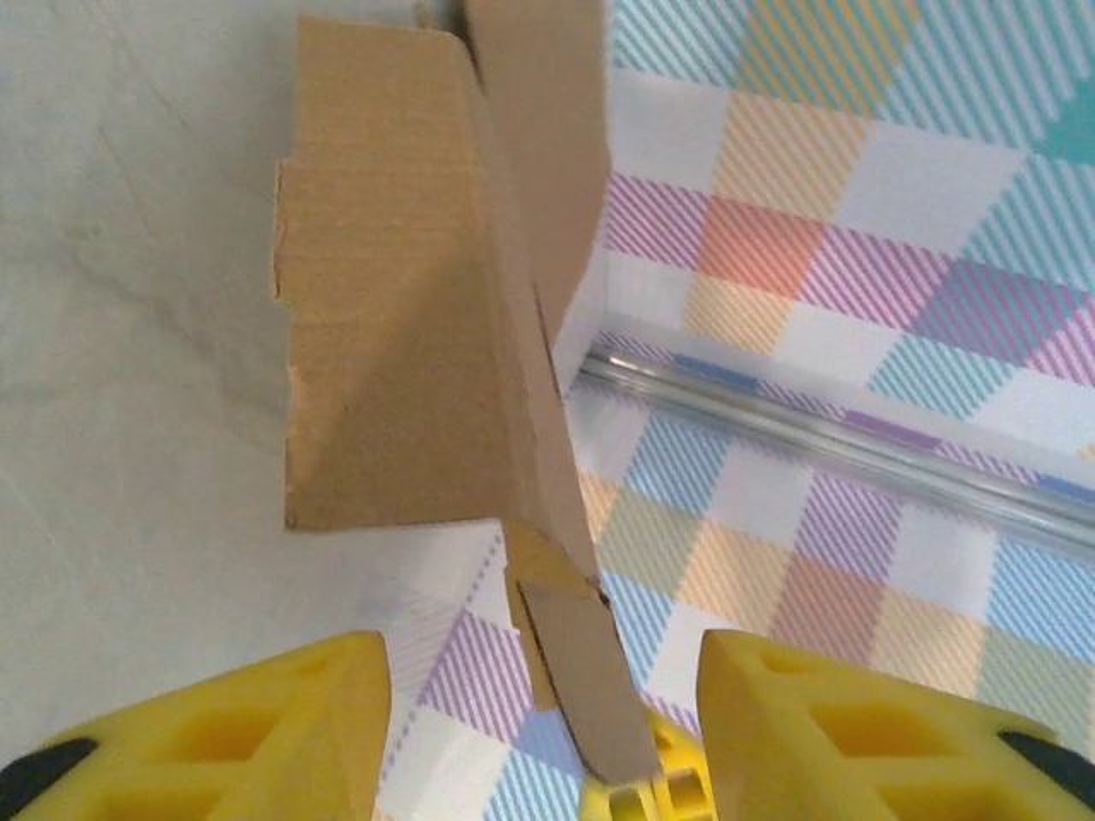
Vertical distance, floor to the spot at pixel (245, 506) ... 0 millimeters.
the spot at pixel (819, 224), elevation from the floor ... 159 millimeters.
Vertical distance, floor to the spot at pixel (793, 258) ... 151 millimeters.
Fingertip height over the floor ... 124 millimeters.
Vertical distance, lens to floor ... 134 millimeters.
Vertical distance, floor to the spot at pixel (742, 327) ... 132 millimeters.
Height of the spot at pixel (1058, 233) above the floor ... 294 millimeters.
